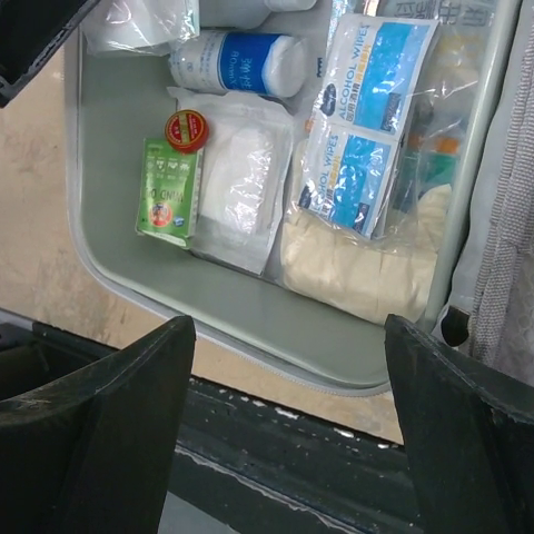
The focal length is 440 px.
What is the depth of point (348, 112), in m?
0.203
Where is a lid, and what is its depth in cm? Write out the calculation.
Location: (187, 127)
Opposite edges: (171, 116), (201, 146)
Size in the image = sqrt((201 - 171)**2 + (146 - 116)**2) = 42 px
True size ~ 2.6 cm
Distance from the camera = focal length * true size / size in the image = 440 * 2.6 / 42 = 27.2 cm
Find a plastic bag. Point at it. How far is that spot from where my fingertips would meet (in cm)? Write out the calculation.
Where the fingertips would meet: pixel (287, 326), depth ~ 14.9 cm
Plastic bag: pixel (249, 145), depth ~ 24.8 cm
Forward = object depth - fingertip depth = 24.8 - 14.9 = 9.9 cm
Right of the fingertips ~ -2.2 cm
Down from the fingertips ~ -9.1 cm
Straight-line distance = sqrt(forward**2 + right**2 + down**2) = sqrt(9.9**2 + (-2.2)**2 + (-9.1)**2) = 13.6 cm
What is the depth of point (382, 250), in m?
0.215
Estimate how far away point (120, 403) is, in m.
0.087
